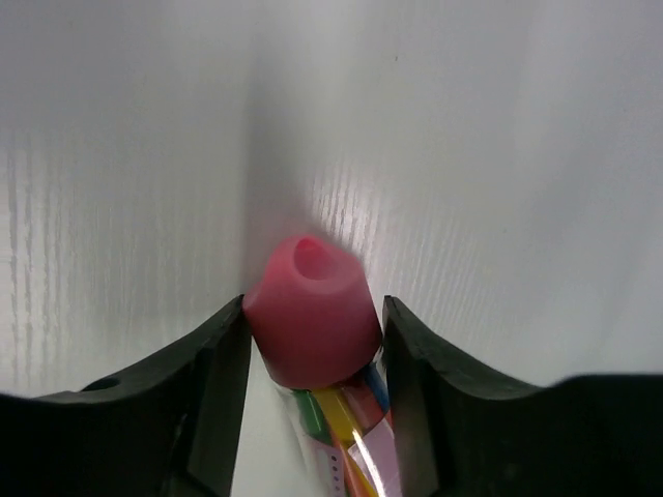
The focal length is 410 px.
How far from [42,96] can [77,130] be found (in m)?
0.01

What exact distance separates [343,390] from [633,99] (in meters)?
0.17

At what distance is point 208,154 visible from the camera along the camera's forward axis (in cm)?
13.4

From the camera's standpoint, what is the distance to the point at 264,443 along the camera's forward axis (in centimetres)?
17.5

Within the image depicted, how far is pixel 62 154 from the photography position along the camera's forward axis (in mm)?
124

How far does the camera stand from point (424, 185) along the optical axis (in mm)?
157

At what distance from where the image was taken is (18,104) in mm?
117

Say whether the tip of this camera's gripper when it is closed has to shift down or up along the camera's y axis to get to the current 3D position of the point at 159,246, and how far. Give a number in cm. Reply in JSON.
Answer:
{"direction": "up", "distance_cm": 2.1}

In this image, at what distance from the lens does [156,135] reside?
0.422 feet

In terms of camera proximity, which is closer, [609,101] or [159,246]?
[159,246]

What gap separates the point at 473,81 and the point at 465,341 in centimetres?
11.0

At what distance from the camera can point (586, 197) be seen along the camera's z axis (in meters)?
0.18

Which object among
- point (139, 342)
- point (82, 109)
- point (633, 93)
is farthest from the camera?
point (633, 93)

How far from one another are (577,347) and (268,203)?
0.563ft

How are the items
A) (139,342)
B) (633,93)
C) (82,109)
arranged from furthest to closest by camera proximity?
(633,93) → (139,342) → (82,109)

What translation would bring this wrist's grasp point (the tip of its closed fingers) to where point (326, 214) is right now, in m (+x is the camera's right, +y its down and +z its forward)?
(0.003, -0.033, 0.001)

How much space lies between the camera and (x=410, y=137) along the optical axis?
0.15 m

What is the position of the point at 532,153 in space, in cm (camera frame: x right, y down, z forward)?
(8.1, -4.0, 16.5)

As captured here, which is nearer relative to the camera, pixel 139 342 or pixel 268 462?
pixel 139 342

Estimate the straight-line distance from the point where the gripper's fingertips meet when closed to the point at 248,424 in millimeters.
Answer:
63

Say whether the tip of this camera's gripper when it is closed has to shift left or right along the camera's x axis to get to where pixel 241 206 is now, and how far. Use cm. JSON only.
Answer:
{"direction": "left", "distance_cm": 2.6}

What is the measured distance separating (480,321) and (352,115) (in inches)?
4.22

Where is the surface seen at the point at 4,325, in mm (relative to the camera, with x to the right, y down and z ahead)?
(-109, 25, 134)

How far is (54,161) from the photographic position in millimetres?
124

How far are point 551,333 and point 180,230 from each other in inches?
6.91

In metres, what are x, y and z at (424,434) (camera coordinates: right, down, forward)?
(0.017, 0.034, 0.075)

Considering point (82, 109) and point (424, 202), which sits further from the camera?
point (424, 202)
